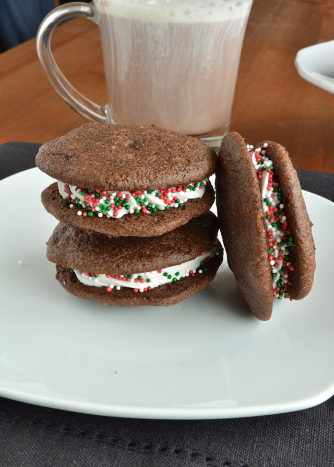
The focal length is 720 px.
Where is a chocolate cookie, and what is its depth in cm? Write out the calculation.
Location: (264, 223)
Edge pixels: (238, 133), (269, 317)
Apparent size = sqrt((269 - 238)^2 + (317 - 133)^2) = 187 px
Physical size ≈ 7.2 cm
Depth = focal length * physical size / apparent size = 720 * 7.2 / 187 = 27.7 cm
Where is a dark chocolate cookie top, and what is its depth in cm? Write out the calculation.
Location: (244, 224)
Edge pixels: (228, 133), (260, 318)
Apparent size = sqrt((260 - 228)^2 + (318 - 133)^2) = 188 px
Physical size ≈ 7.2 cm
Depth = focal length * physical size / apparent size = 720 * 7.2 / 188 = 27.6 cm
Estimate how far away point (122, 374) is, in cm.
26.5
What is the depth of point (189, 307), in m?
0.304
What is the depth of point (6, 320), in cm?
28.9
